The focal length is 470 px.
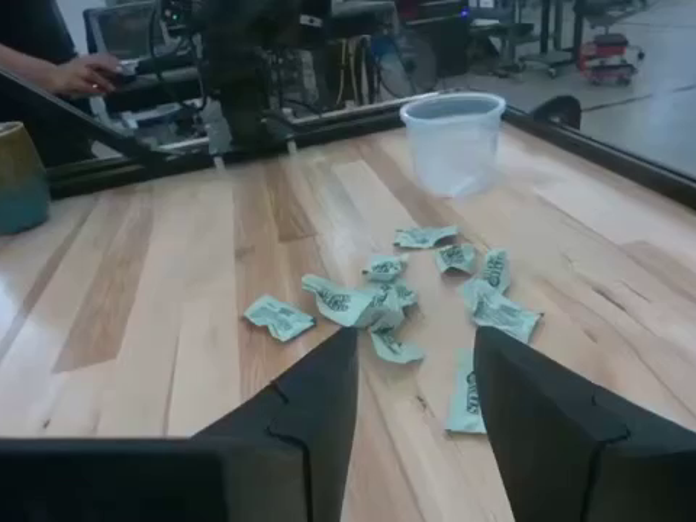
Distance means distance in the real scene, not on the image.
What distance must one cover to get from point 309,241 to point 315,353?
0.369 m

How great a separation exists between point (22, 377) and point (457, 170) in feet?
1.339

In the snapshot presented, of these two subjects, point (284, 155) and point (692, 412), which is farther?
point (284, 155)

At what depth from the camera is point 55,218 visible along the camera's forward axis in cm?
61.4

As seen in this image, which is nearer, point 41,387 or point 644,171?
point 41,387

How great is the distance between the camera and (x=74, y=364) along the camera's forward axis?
13.69 inches

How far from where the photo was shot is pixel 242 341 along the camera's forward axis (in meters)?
0.342

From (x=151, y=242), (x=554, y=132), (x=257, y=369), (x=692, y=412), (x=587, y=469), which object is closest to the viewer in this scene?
(x=587, y=469)

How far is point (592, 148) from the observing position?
526 mm

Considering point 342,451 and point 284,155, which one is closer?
point 342,451

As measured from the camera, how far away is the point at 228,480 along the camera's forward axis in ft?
0.123

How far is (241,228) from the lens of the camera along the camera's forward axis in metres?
0.504

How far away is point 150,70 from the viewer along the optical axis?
3.909 feet

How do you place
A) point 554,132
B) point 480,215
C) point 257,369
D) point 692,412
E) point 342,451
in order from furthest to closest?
1. point 554,132
2. point 480,215
3. point 257,369
4. point 692,412
5. point 342,451

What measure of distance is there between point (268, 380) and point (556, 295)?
0.684 feet

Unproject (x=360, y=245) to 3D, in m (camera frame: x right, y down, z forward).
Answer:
(0.012, -0.014, 0.436)

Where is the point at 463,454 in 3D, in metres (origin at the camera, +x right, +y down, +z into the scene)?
(0.059, 0.099, 0.236)

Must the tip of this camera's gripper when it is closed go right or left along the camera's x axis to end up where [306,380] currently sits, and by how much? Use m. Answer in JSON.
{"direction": "left", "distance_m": 0.023}

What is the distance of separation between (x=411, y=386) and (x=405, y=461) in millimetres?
51

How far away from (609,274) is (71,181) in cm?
68.0

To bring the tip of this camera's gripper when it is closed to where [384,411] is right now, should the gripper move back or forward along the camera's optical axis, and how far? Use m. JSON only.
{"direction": "forward", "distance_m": 0.160}

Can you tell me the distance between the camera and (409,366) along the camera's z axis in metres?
0.296

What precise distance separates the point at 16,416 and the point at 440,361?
0.274 meters

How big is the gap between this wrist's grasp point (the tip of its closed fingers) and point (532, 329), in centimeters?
21.9

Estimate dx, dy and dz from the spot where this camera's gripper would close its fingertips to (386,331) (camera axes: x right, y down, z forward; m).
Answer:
(0.011, 0.030, 0.220)

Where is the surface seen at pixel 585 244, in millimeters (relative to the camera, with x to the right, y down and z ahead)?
(198, -14, 382)

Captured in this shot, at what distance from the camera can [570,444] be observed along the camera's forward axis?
0.200ft
